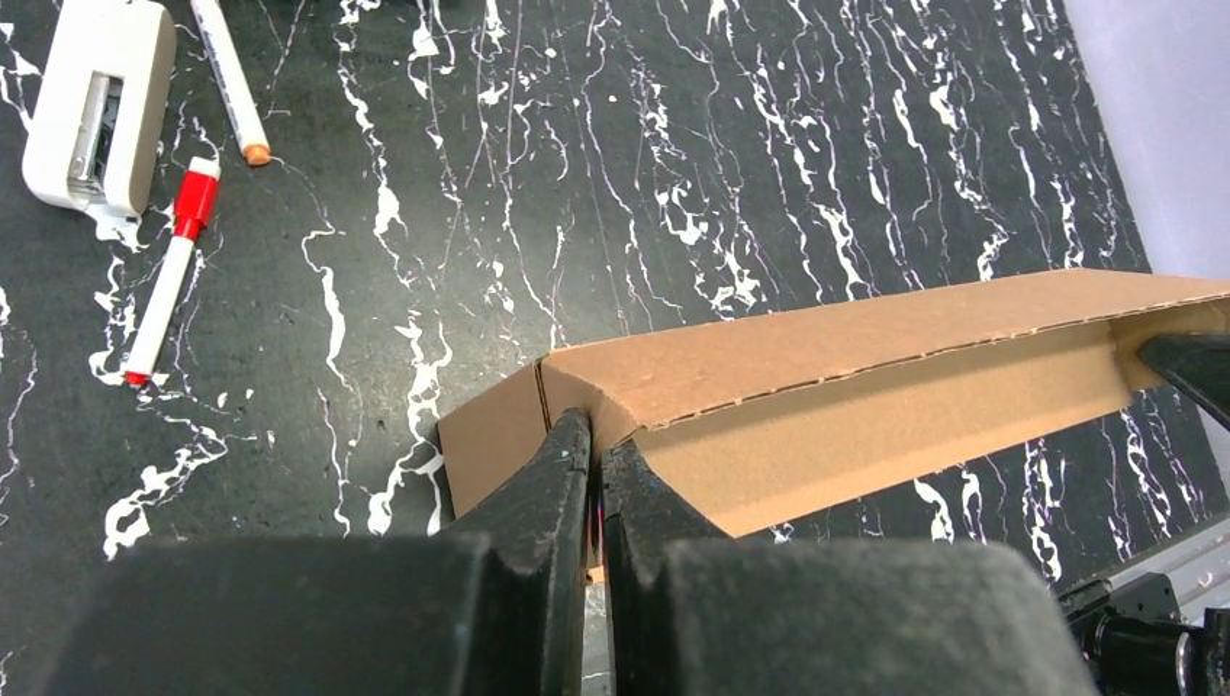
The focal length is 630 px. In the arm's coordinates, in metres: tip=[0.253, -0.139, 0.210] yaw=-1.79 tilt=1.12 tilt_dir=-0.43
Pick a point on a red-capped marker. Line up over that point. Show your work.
Red-capped marker: at (171, 268)
Spot straight below the gripper: (474, 453)
Gap right in the image ≈ -0.133 m
Gap up in the image ≈ 0.084 m
Image right, in the arm's axes = (cos(yaw), sin(yaw)) = (cos(-1.79), sin(-1.79)) = (-0.217, -0.976)
Image up, in the arm's axes = (-sin(yaw), cos(yaw)) = (0.976, -0.217)
Move = gap right · image right + gap up · image up = -0.133 · (-0.217, -0.976) + 0.084 · (0.976, -0.217) = (0.111, 0.112) m
Target = tip + move = (0.253, -0.139) + (0.111, 0.112) = (0.364, -0.027) m
Length of the move = √(0.111² + 0.112²) = 0.158 m
Lined up before the move (within 0.02 m)? 0.158 ≥ 0.02, so no
